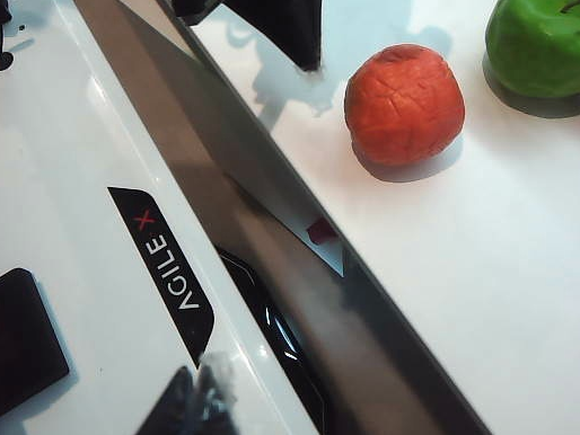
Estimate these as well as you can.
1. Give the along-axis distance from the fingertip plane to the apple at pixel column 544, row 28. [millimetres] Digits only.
238
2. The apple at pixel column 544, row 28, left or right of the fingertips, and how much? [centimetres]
right: 17.5
